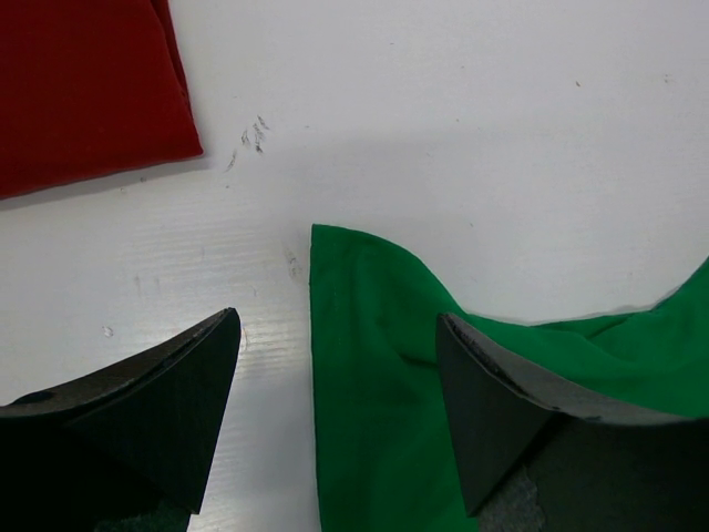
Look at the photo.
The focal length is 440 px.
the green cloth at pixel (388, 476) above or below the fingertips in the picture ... below
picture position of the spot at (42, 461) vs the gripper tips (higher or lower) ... lower
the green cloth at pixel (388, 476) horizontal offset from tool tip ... 0.025 m to the right
